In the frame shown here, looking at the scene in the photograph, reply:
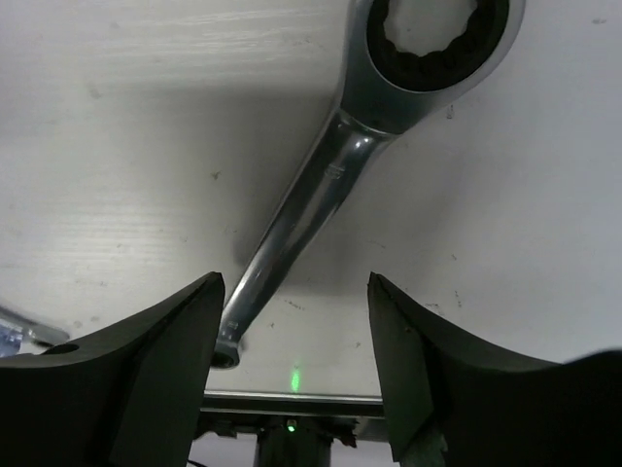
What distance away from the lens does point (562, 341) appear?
205mm

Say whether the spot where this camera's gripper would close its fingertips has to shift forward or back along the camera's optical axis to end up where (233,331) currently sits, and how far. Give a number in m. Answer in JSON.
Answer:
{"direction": "forward", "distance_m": 0.044}

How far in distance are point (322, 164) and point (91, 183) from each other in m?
0.082

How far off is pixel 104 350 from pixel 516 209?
131 millimetres

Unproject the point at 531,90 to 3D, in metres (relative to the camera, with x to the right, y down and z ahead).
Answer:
(0.058, -0.039, 0.099)

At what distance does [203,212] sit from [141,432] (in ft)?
0.264

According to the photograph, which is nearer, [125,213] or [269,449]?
[125,213]

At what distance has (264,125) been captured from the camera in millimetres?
111

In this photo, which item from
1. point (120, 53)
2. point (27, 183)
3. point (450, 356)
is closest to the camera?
point (450, 356)

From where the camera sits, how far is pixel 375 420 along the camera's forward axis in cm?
31.4

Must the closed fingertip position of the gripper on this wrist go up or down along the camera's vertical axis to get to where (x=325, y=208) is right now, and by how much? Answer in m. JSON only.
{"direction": "up", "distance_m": 0.027}

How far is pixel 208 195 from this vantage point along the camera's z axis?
134mm

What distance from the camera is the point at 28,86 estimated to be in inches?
4.14

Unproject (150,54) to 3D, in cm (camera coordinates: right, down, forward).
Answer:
(-4.1, -4.7, 9.7)

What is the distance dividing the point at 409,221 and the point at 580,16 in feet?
0.242

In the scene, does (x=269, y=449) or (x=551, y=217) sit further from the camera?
(x=269, y=449)

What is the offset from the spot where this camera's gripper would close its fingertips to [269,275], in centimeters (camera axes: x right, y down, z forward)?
(-1.1, -0.1, 0.9)

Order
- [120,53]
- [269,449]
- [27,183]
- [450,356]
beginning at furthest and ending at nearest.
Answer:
[269,449], [27,183], [120,53], [450,356]

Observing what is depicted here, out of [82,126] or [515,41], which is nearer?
[515,41]

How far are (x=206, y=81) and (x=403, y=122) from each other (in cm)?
5.4

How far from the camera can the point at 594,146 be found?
0.111 meters

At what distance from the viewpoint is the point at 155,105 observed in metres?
0.108

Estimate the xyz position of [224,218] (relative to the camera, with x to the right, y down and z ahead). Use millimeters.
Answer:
(-33, -8, 143)

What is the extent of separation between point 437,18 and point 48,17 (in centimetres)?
9.3

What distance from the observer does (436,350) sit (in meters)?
0.075

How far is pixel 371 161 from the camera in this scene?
0.115m

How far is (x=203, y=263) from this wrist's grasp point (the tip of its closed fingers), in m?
0.044
